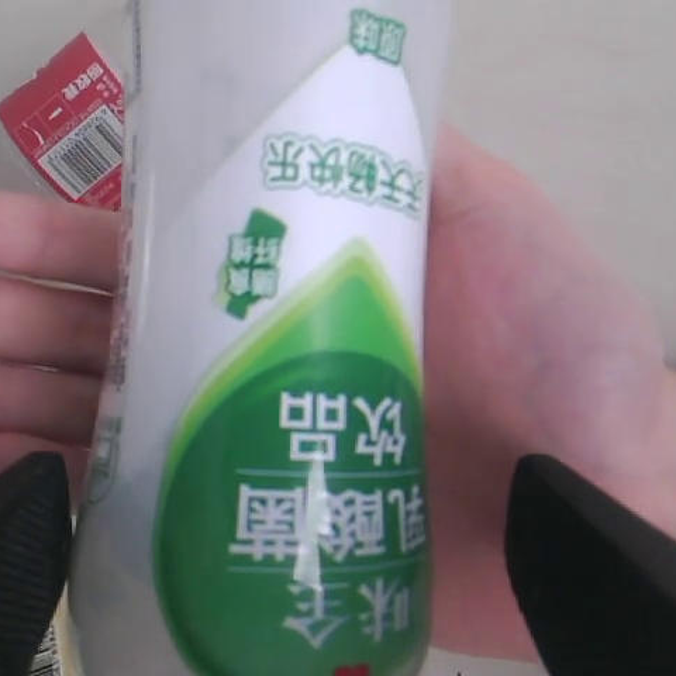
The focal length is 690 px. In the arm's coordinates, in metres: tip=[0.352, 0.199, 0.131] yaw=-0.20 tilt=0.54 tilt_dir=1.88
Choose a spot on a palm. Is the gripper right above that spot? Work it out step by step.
Palm: pixel (544, 324)
Where the gripper would land: (296, 505)
Offset right in the picture ≈ 0.042 m
Offset up in the picture ≈ 0.032 m
Picture right, in the arm's axes = (cos(yaw), sin(yaw)) = (cos(-0.20), sin(-0.20)) = (0.980, -0.199)
Picture up, in the arm's axes = (-sin(yaw), cos(yaw)) = (0.199, 0.980)
Move = offset right * picture right + offset up * picture up = 0.042 * (0.980, -0.199) + 0.032 * (0.199, 0.980) = (0.048, 0.023) m
Target = tip + move = (0.352, 0.199) + (0.048, 0.023) = (0.400, 0.222) m
Length of the move = sqrt(0.048^2 + 0.023^2) = 0.053 m
Lined up (within 0.02 m)? 0.053 >= 0.02, so no
